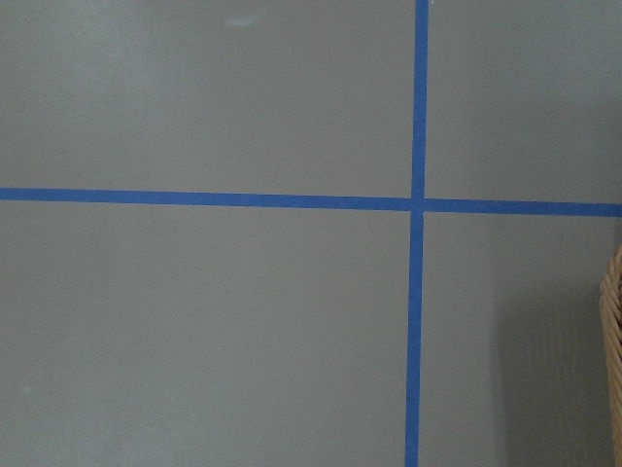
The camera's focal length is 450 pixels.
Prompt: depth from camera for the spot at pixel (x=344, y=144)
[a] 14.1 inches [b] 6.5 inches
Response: a

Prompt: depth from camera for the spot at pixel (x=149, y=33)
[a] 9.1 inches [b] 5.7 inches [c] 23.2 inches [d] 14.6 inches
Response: d

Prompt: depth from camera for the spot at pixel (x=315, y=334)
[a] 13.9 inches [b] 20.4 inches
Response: a

